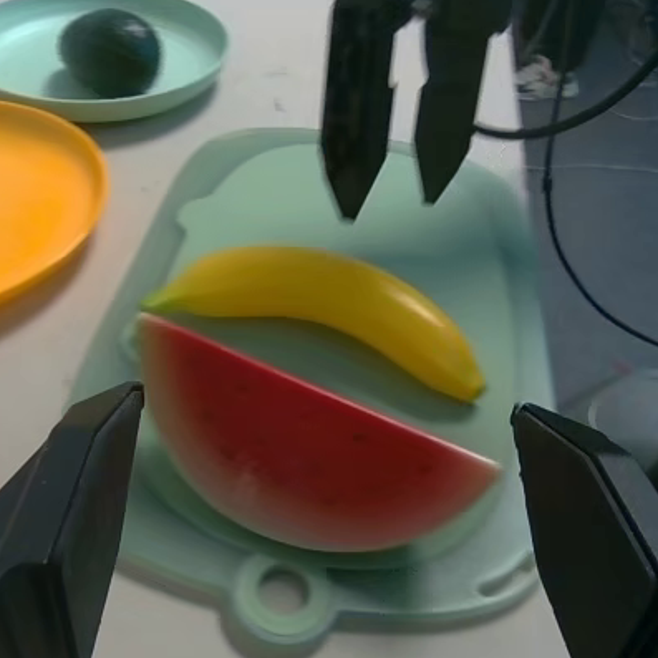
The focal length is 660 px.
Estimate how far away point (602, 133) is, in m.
2.116
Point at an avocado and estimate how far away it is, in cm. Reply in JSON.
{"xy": [110, 48], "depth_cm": 44.5}
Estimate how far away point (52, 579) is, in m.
0.081
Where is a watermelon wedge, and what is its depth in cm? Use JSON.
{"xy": [294, 461], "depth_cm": 22.2}
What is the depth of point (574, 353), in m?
1.484
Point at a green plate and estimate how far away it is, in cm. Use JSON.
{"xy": [5, 48], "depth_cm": 50.1}
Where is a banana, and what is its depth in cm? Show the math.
Location: (309, 284)
Edge pixels: (190, 266), (470, 347)
Size in pixels = sqrt((470 - 190)^2 + (347 - 266)^2) = 291 px
Actual size: about 13.9 cm
Distance from the camera = focal length * actual size / size in pixels = 660 * 13.9 / 291 = 31.5 cm
